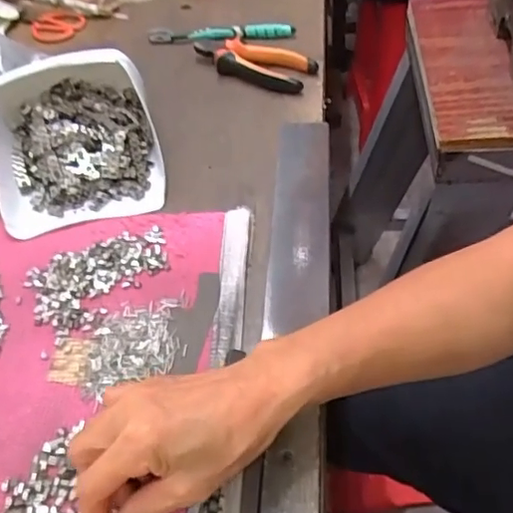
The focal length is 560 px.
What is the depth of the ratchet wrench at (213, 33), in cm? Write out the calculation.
Edge pixels: (148, 36), (295, 30)
Physical span across the line of sight ≈ 18.4 cm
Apparent span = √((295 - 148)² + (36 - 30)²) = 147 px
Distance = focal length · physical span / apparent span = 560 · 18.4 / 147 = 70.1 cm
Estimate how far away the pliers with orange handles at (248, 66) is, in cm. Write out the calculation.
Edge pixels: (196, 43), (315, 75)
Physical span across the line of sight ≈ 14.1 cm
Apparent span = √((315 - 196)² + (75 - 43)²) = 123 px
Distance = focal length · physical span / apparent span = 560 · 14.1 / 123 = 64.2 cm
